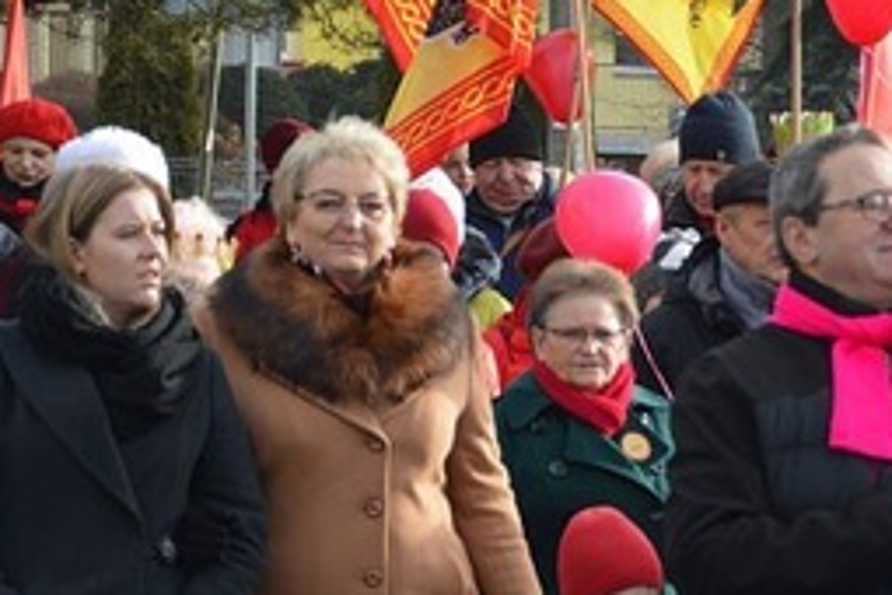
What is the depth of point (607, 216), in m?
8.61
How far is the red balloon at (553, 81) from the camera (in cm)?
1123.4
